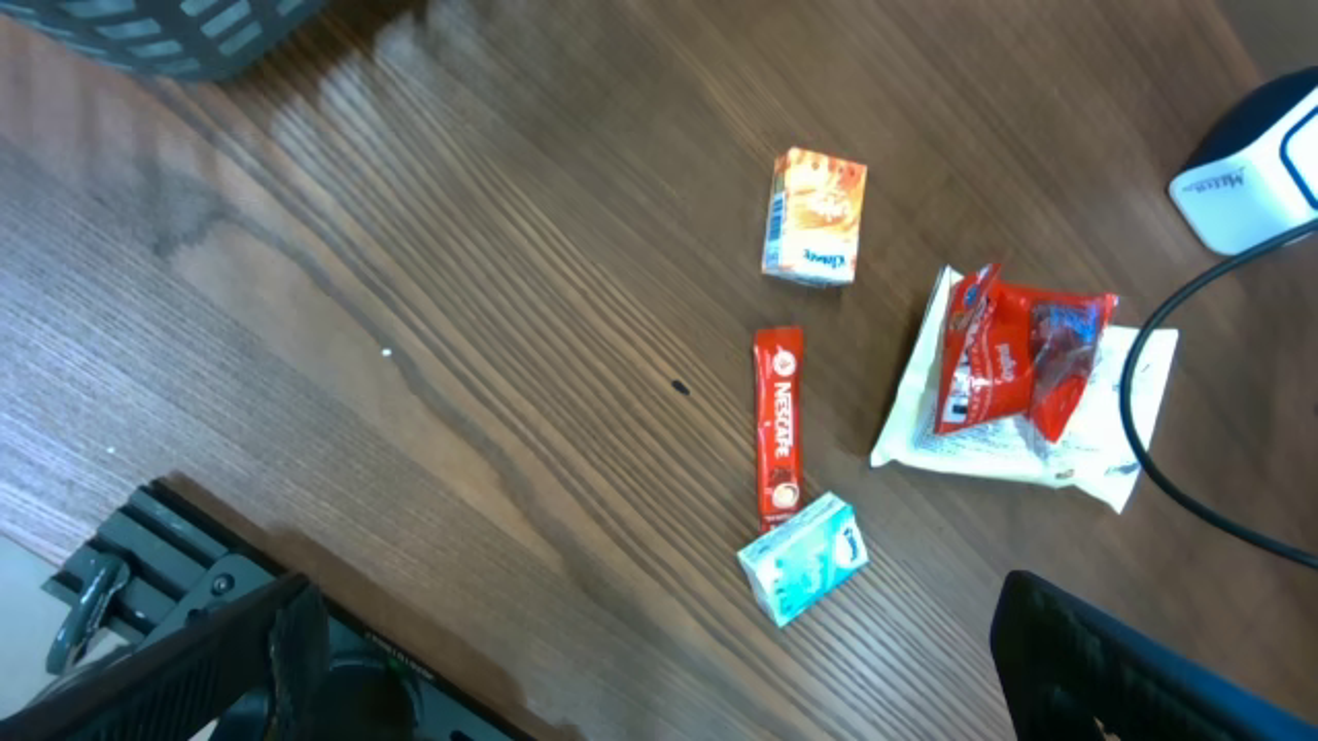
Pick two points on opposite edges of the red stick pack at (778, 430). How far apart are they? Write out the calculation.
Real span ~ 12.3 cm
Endpoints: (778, 328), (778, 523)
Span in the image = 523 - 328 = 195 px
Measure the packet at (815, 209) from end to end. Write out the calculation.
Real span ~ 7.7 cm
Endpoints: (806, 282), (822, 155)
Span in the image = sqrt((822 - 806)**2 + (282 - 155)**2) = 128 px
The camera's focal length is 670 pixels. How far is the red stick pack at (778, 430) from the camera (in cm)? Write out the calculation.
Distance from the camera = focal length * real span / span in the image = 670 * 12.3 / 195 = 42.3 cm
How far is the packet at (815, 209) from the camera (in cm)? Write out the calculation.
Distance from the camera = focal length * real span / span in the image = 670 * 7.7 / 128 = 40.3 cm
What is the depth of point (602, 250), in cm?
38.9
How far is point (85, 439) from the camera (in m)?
0.320
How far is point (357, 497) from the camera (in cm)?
35.7
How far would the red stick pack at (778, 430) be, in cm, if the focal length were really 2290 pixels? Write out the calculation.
Distance from the camera = focal length * real span / span in the image = 2290 * 12.3 / 195 = 144.4 cm
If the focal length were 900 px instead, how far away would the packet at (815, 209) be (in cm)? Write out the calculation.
Distance from the camera = focal length * real span / span in the image = 900 * 7.7 / 128 = 54.1 cm
